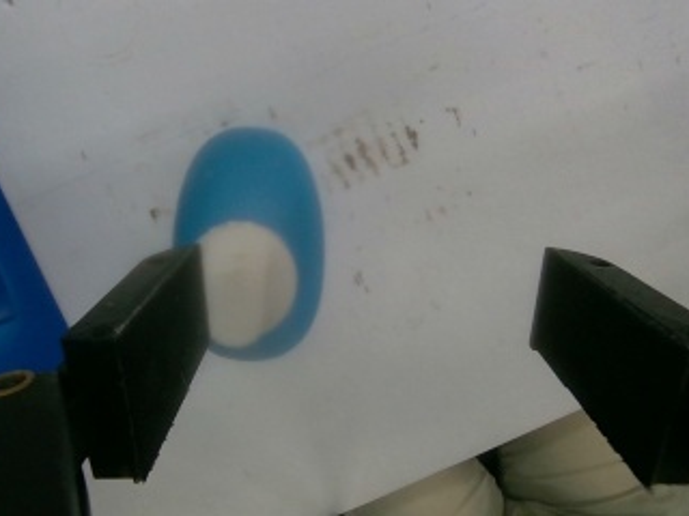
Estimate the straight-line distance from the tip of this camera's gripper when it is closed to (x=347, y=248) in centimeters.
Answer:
20.9

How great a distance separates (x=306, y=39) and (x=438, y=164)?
0.120 meters

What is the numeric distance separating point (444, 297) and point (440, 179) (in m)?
0.083

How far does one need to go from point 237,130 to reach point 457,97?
0.488ft

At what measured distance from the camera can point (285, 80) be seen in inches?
11.95

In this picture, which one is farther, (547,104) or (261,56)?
(547,104)

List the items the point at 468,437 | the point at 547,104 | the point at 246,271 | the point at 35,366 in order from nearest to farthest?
the point at 246,271
the point at 35,366
the point at 547,104
the point at 468,437

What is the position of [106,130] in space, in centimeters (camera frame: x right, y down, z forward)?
(-15.4, -8.3, 29.4)

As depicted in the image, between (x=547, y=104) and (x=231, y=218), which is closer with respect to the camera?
(x=231, y=218)

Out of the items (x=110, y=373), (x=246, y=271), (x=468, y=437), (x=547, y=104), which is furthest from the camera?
(x=468, y=437)

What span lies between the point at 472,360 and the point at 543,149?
15.7cm

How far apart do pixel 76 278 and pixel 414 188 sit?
236 mm

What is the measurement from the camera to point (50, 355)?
0.276m

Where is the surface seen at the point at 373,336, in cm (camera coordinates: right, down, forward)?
(2.0, 5.6, 33.3)

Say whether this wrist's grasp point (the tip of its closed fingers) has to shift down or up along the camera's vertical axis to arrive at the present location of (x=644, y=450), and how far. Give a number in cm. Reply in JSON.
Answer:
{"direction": "down", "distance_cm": 2.5}

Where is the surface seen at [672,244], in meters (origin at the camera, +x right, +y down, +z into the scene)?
(0.240, -0.010, 0.350)

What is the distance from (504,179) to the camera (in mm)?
329

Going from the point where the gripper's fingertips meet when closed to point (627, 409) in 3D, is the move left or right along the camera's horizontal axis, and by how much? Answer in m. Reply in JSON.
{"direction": "right", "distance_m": 0.044}

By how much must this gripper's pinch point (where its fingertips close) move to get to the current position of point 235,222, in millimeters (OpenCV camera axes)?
(-36, -18, 20)

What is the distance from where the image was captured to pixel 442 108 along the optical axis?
0.318 meters

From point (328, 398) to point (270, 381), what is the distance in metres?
0.044

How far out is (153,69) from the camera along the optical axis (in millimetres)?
293

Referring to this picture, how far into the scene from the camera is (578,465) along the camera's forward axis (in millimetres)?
495

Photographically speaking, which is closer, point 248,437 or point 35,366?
point 35,366

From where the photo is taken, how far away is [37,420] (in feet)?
0.193

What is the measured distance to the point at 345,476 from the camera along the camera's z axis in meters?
0.344

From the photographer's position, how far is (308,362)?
33.0 cm
